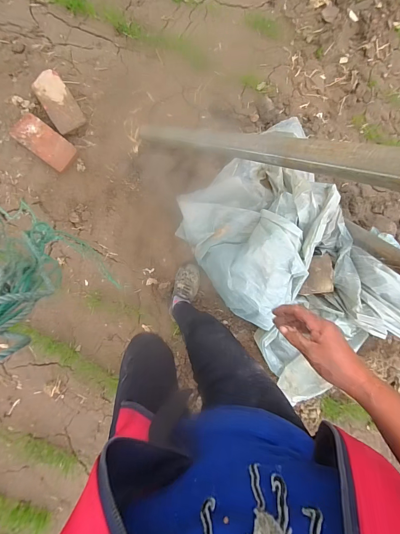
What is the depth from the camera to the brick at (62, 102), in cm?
105.3
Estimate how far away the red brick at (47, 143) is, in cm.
105.2
